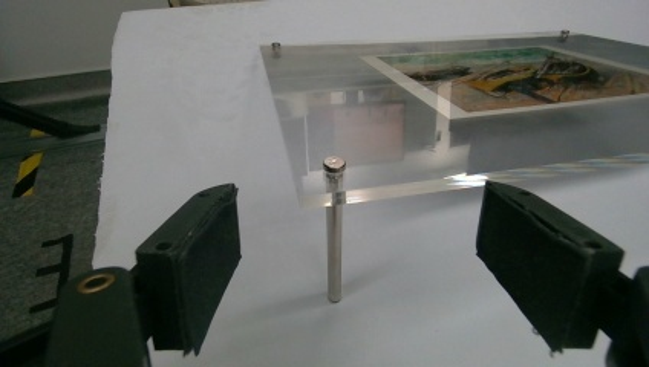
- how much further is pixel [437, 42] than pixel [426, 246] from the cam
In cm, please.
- 15.0 cm
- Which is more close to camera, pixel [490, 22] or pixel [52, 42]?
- Pixel [490, 22]
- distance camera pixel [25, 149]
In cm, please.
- 112.7 cm
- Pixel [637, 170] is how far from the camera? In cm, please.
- 21.8 cm
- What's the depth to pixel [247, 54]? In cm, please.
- 30.6 cm
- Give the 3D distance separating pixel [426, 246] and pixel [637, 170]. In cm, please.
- 16.7 cm
